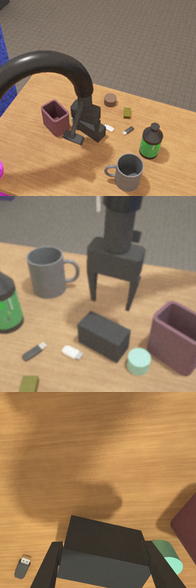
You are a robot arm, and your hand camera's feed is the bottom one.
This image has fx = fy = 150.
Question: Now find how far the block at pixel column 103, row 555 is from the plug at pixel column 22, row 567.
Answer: 14.7 cm

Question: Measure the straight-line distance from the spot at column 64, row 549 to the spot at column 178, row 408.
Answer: 16.2 cm

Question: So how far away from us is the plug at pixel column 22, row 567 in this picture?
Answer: 22.0 cm

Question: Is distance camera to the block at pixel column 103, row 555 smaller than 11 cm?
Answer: no

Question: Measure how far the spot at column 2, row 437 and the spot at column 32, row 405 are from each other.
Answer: 4.4 cm

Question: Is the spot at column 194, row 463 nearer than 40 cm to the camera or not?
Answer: yes

